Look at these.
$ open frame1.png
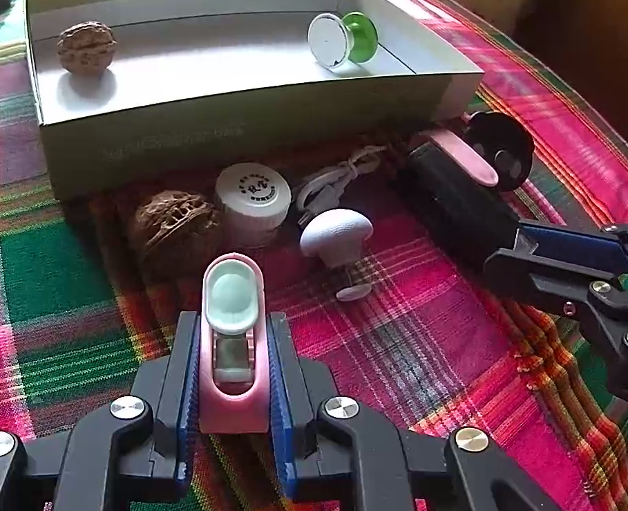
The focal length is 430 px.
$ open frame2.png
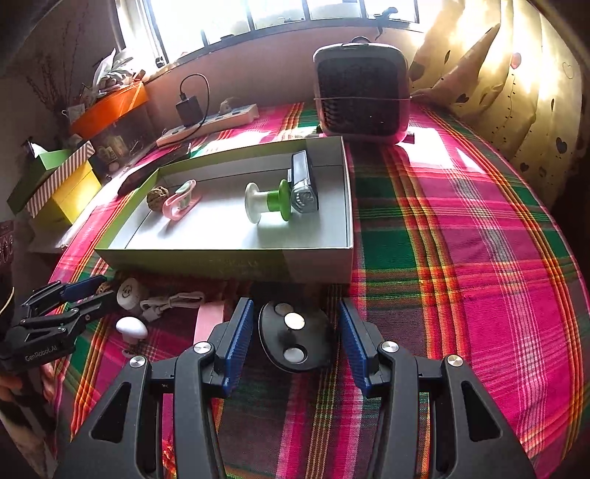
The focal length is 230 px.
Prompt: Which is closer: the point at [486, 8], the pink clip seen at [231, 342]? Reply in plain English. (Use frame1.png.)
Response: The pink clip seen at [231, 342], by the look of it.

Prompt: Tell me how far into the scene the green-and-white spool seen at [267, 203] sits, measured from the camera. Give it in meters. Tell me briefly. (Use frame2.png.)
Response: About 0.174 meters from the camera.

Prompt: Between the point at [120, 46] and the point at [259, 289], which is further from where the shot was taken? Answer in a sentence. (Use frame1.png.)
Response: The point at [120, 46] is farther.

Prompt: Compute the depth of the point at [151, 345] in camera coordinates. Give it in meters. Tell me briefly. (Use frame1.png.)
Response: About 0.122 meters from the camera.

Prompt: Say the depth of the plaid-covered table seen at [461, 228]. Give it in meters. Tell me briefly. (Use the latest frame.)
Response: Estimated at 0.150 meters.

